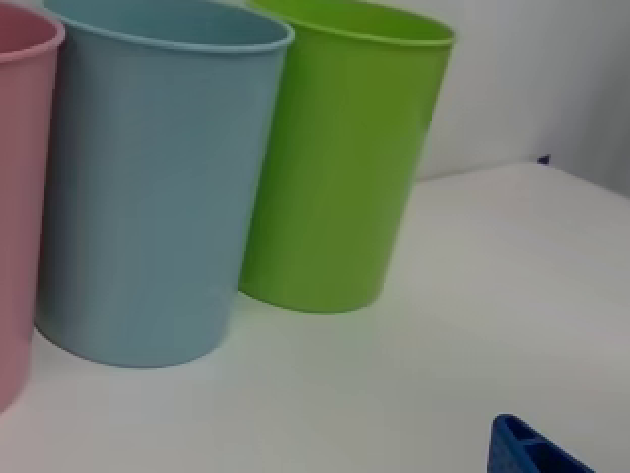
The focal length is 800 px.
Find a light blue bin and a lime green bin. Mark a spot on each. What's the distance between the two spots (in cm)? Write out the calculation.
Light blue bin: at (156, 134), depth ≈ 46.4 cm
Lime green bin: at (356, 108), depth ≈ 56.3 cm
Offset across the image ≈ 13.9 cm
Depth offset = 56.3 − 46.4 = 9.9 cm
Straight-line distance = √(offset across the image² + depth offset²) = √(13.9² + 9.9²) = 17.1 cm
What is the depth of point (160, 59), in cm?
44.4
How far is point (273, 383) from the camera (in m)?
0.544
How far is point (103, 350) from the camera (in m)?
0.532
